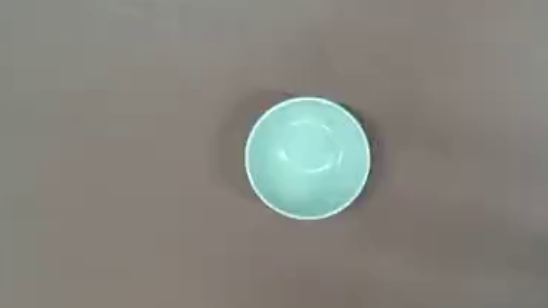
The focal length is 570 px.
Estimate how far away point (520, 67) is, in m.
0.585
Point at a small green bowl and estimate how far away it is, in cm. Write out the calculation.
Location: (308, 155)
Edge pixels: (245, 159), (371, 159)
Span in the image = 371 - 245 = 126 px
True span ~ 12.9 cm
Depth = focal length * true span / span in the image = 570 * 12.9 / 126 = 58.4 cm
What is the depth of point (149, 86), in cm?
59.0
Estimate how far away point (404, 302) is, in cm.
64.0
